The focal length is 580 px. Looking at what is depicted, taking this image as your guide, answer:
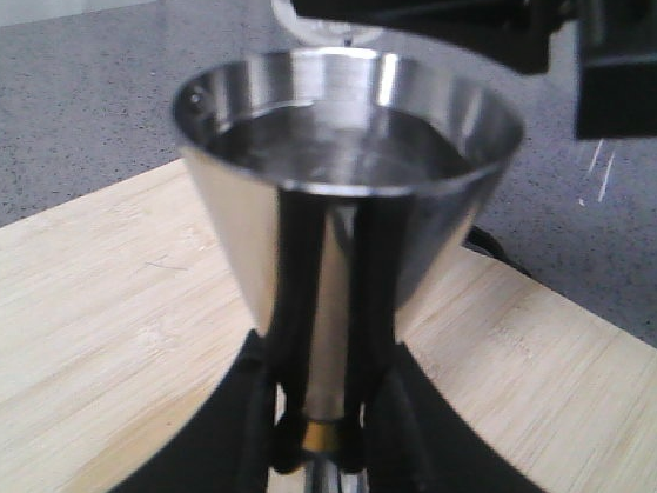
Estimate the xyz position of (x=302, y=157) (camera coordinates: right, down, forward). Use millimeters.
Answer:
(-4, -15, 95)

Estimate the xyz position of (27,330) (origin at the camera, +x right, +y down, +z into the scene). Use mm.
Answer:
(-119, 33, 234)

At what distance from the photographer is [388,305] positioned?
78mm

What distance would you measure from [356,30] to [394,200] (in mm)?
127

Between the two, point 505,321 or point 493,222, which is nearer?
point 505,321

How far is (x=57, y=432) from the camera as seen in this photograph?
202mm

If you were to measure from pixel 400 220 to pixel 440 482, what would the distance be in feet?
0.101

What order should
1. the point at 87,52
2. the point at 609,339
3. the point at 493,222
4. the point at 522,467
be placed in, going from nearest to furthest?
the point at 522,467, the point at 609,339, the point at 493,222, the point at 87,52

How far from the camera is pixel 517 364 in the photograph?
0.789ft

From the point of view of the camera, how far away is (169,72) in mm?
476

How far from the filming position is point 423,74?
9.3 centimetres

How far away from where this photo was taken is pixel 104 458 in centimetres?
19.6

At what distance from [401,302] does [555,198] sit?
1.071 feet

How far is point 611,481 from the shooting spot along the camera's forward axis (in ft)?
0.671

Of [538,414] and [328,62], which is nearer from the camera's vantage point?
[328,62]

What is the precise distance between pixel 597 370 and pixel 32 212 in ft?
0.953

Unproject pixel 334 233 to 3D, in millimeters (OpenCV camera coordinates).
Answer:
(1, -2, 67)

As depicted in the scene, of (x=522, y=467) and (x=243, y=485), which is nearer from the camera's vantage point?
(x=243, y=485)

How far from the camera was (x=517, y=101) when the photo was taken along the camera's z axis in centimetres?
48.4

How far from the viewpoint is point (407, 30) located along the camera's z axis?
5.87 inches

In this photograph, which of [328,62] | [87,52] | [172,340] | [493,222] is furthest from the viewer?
[87,52]

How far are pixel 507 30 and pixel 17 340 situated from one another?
0.208 meters

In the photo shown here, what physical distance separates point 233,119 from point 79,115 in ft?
1.175
